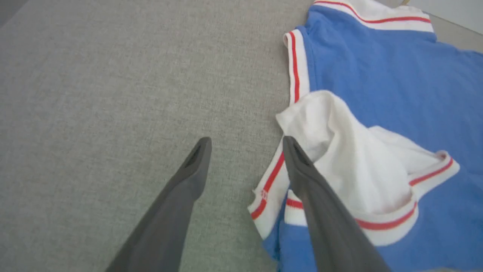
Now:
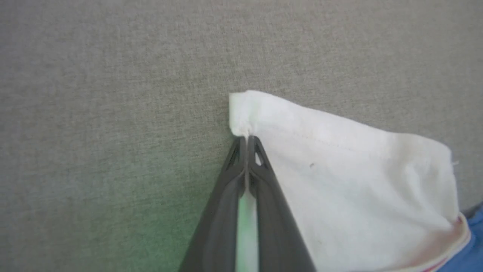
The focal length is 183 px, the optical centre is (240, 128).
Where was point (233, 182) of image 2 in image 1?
on the gripper
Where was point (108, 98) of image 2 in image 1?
out of view
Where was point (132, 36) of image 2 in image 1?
out of view
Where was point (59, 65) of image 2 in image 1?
out of view
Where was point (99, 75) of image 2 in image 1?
out of view
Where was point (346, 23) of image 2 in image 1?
out of view
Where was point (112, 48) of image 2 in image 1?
out of view
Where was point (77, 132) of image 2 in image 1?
out of view
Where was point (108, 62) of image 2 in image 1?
out of view
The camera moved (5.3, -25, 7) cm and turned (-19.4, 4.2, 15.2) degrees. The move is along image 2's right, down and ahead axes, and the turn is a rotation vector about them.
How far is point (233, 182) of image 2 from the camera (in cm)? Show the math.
Same point in image 1: it moves with the camera, so can't triangulate
Estimated depth ≈ 7.4 cm
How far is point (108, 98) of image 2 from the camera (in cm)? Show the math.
Same point in image 1: out of view, so can't triangulate
Estimated depth ≈ 8.9 cm
